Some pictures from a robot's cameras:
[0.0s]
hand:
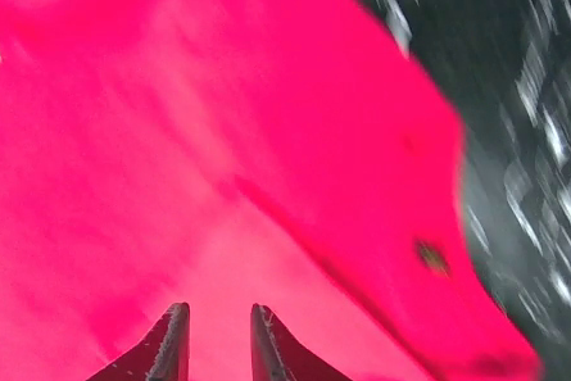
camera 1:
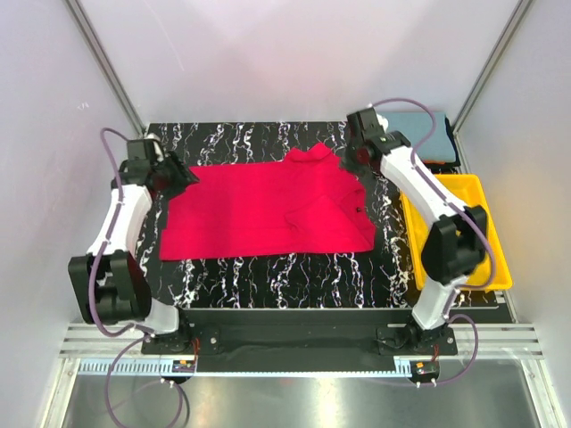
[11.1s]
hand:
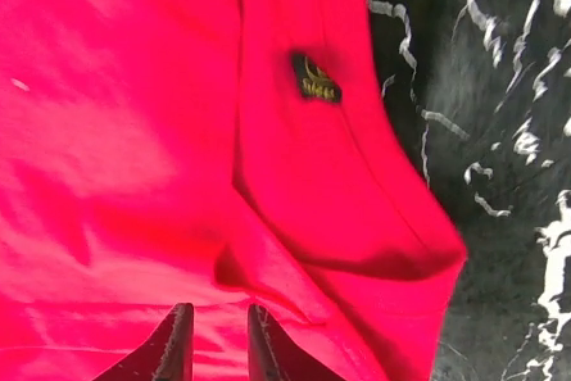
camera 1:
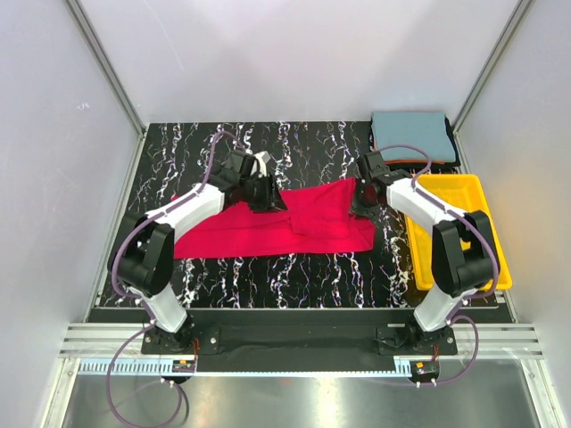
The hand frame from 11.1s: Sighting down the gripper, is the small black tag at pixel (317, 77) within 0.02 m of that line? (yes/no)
no
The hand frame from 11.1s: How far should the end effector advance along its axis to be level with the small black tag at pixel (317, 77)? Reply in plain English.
0.062 m ahead.
